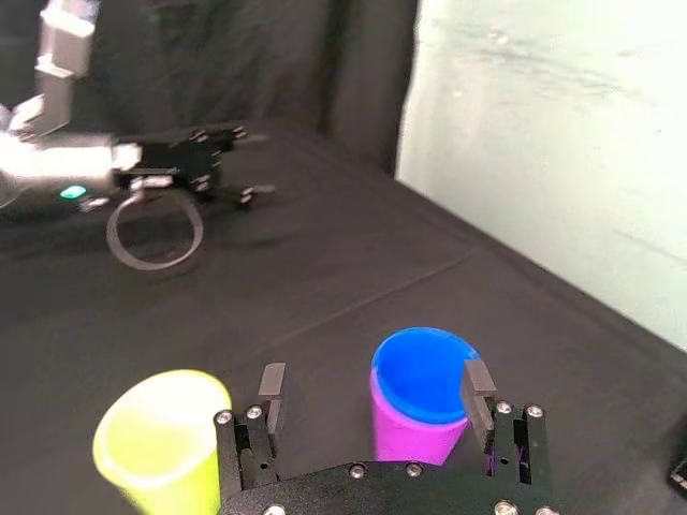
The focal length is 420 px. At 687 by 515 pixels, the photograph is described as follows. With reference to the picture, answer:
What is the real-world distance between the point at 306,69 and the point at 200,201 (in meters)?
0.565

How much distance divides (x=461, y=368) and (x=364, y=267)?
22.1 cm

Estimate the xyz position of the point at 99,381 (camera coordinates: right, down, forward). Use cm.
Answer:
(-19.7, 9.3, 33.2)

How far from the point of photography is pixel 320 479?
0.121 meters

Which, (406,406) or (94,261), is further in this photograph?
(94,261)

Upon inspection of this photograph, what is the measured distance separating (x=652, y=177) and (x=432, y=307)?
423 mm

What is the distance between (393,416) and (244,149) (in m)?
0.619

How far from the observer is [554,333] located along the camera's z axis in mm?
401

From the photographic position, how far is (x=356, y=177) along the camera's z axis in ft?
2.193

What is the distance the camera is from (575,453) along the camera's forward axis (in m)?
0.302

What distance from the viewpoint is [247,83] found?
2.726ft

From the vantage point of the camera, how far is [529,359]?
1.222 ft

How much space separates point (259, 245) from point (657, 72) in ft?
1.869

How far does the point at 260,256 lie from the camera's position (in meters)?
0.480

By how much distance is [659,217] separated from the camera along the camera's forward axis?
602 millimetres

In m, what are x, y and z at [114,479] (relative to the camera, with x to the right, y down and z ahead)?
(-0.108, 0.099, 0.193)

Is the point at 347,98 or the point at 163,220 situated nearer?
the point at 163,220

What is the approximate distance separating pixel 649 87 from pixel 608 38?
0.094 meters

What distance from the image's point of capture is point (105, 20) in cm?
67.2

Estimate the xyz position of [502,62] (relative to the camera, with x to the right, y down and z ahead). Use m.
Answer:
(0.277, -0.360, 0.748)

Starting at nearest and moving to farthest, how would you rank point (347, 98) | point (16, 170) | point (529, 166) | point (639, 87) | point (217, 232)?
point (16, 170), point (217, 232), point (639, 87), point (529, 166), point (347, 98)

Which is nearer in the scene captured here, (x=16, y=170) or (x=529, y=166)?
(x=16, y=170)

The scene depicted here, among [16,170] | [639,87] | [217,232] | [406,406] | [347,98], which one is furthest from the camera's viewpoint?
[347,98]
